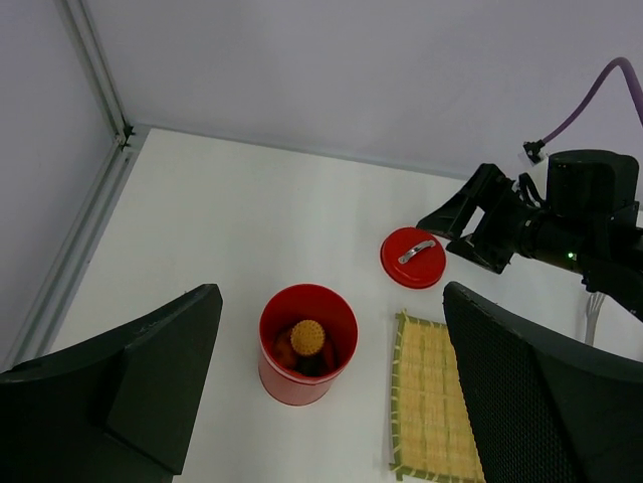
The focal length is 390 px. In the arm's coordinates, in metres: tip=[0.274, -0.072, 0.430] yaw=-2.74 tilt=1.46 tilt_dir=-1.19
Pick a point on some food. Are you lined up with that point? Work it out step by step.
Food: at (307, 338)
Going straight down, the gripper lands at: (276, 439)
Error right in the picture ≈ 0.030 m
Error up in the picture ≈ 0.113 m
Picture right, in the arm's axes = (cos(yaw), sin(yaw)) = (cos(-2.74), sin(-2.74)) = (-0.920, -0.391)
Picture up, in the arm's axes = (-sin(yaw), cos(yaw)) = (0.391, -0.920)
Move = error right × picture right + error up × picture up = 0.030 × (-0.920, -0.391) + 0.113 × (0.391, -0.920) = (0.017, -0.116) m
Target = tip + move = (0.274, -0.072) + (0.017, -0.116) = (0.291, -0.188) m
Length of the move = √(0.017² + (-0.116)²) = 0.117 m
Lined up (within 0.02 m)? 0.117 ≥ 0.02, so no
